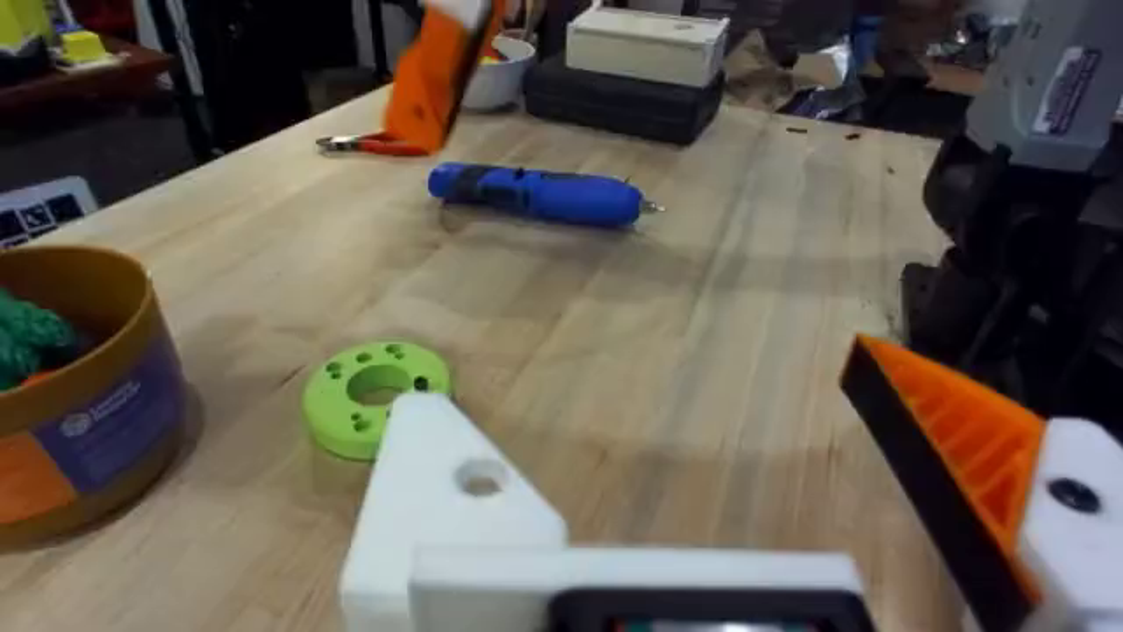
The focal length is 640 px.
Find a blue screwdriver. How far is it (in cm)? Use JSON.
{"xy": [574, 199], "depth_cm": 58.3}
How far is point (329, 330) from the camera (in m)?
0.461
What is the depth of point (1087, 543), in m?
0.125
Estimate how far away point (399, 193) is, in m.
0.649
